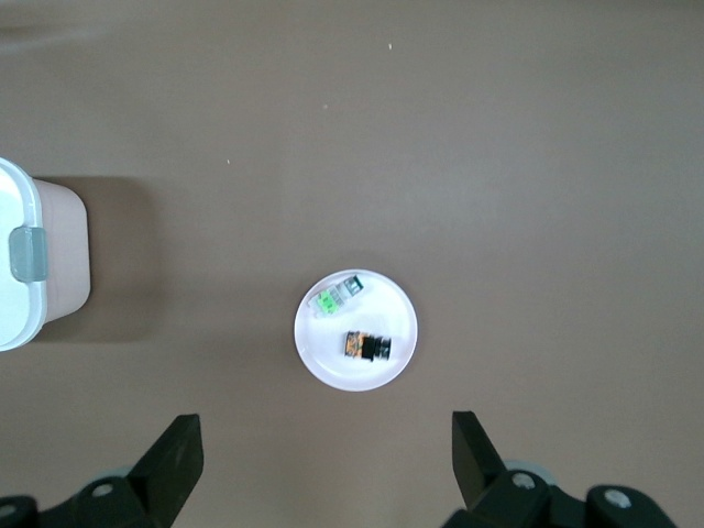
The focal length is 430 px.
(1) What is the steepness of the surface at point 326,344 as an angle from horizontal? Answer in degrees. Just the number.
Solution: 2
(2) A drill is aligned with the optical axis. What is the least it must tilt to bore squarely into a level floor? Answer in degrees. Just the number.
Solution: 5
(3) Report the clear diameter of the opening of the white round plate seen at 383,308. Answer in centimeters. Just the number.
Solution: 17.3
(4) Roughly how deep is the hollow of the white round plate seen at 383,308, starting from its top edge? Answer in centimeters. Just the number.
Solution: 1.4
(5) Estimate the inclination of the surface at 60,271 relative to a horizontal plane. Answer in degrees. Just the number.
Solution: 79
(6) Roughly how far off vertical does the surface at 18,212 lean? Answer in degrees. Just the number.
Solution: 86
